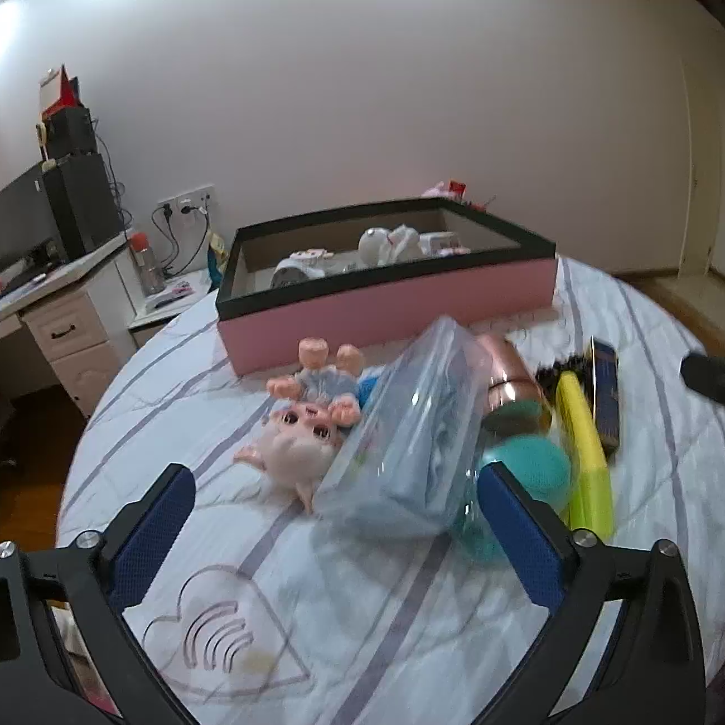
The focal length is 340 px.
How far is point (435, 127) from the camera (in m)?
1.145
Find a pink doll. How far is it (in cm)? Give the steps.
Location: (296, 449)
Endpoints: (274, 482), (325, 408)
Span in the image = sqrt((325 - 274)^2 + (482 - 408)^2) = 90 px
Physical span ≈ 4.2 cm
Depth = focal length * physical span / span in the image = 340 * 4.2 / 90 = 15.9 cm
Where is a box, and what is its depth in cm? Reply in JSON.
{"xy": [510, 267], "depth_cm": 23.5}
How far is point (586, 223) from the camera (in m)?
1.474
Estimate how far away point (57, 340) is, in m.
0.848
